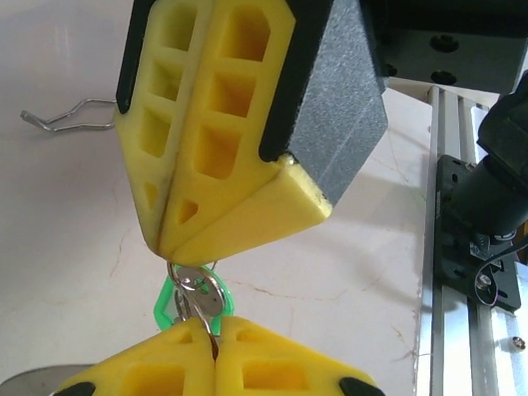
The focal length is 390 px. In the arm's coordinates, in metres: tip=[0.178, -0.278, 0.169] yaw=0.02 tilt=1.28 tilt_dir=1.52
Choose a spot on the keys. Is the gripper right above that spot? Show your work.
Keys: pixel (209, 293)
Where the gripper would land: below the image
Gap right in the image ≈ -0.003 m
Gap up in the image ≈ 0.009 m
Image right, in the arm's axes = (cos(yaw), sin(yaw)) = (cos(0.02), sin(0.02)) = (1.000, 0.020)
Image up, in the arm's axes = (-sin(yaw), cos(yaw)) = (-0.020, 1.000)
Move = gap right × image right + gap up × image up = -0.003 × (1.000, 0.020) + 0.009 × (-0.020, 1.000) = (-0.003, 0.009) m
Target = tip + move = (0.178, -0.278) + (-0.003, 0.009) = (0.175, -0.269) m
Distance to move = √((-0.003)² + 0.009²) = 0.009 m
Lined up (within 0.02 m)? 0.009 < 0.02, so yes
